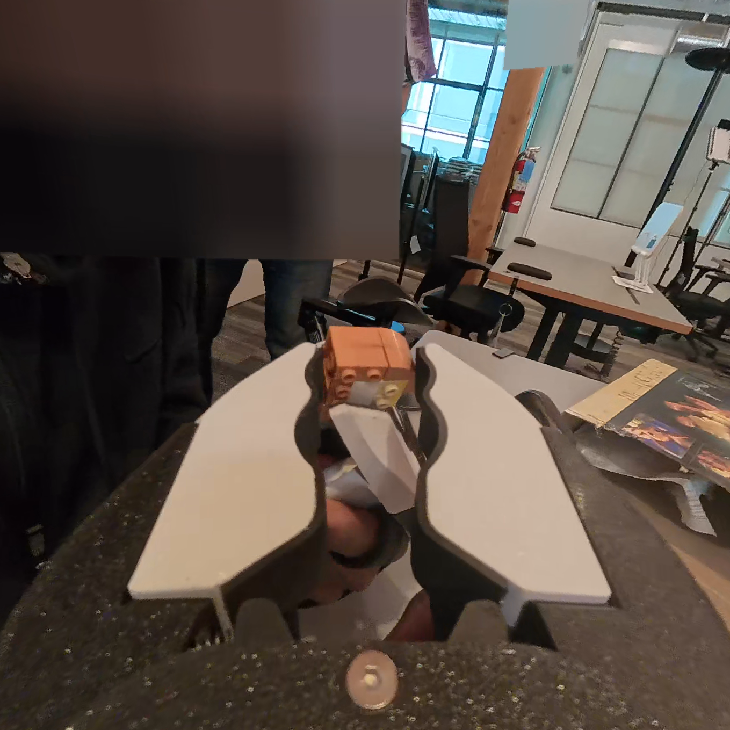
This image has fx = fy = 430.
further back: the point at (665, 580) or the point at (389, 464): the point at (389, 464)
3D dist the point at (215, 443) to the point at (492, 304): 230 cm
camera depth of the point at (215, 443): 9 cm
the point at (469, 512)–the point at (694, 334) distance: 515 cm
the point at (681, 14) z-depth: 499 cm
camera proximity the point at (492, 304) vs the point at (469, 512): the point at (469, 512)
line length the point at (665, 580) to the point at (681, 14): 724 cm
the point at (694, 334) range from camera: 413 cm
